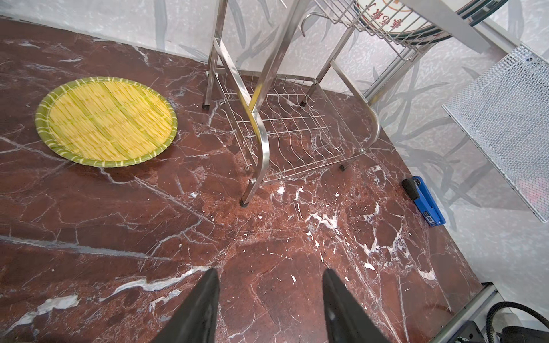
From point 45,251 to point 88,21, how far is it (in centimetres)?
45.0

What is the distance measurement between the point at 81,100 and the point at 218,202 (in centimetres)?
27.5

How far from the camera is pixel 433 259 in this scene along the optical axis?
0.514 meters

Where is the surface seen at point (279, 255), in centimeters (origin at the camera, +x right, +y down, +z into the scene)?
(1.0, 14.0, 34.2)

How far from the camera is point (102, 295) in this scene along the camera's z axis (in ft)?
0.748

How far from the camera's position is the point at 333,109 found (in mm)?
515

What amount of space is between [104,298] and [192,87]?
0.395 metres

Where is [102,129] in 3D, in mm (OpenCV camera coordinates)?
(-282, -64, 317)

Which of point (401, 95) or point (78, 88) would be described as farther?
point (401, 95)

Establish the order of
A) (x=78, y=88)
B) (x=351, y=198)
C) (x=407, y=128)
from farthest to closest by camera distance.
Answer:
1. (x=407, y=128)
2. (x=351, y=198)
3. (x=78, y=88)

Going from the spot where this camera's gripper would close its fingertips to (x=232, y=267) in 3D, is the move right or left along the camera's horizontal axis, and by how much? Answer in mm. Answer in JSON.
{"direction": "left", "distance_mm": 64}

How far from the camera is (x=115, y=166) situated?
11.18 inches

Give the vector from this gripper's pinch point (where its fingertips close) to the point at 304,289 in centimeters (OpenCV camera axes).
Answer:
(5.4, 14.0, 23.7)

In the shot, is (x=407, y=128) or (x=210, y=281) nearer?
(x=210, y=281)

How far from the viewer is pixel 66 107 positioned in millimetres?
303

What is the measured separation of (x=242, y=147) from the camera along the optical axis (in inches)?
16.81

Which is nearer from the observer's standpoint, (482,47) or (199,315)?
(199,315)

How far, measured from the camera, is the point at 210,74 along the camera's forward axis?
37.3 centimetres

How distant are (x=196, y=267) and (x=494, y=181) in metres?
0.820

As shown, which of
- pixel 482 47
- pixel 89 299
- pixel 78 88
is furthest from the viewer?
pixel 78 88

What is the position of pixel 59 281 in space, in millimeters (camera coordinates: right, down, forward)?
(-245, 118, 219)

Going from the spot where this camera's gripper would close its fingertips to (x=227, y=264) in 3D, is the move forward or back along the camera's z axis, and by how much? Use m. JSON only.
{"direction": "forward", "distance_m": 0.207}

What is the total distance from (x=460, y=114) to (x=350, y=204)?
0.403 meters

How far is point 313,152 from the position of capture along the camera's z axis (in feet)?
1.714

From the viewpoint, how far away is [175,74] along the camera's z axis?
45.0 centimetres

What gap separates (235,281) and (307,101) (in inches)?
21.10

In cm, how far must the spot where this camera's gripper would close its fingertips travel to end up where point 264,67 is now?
20.7
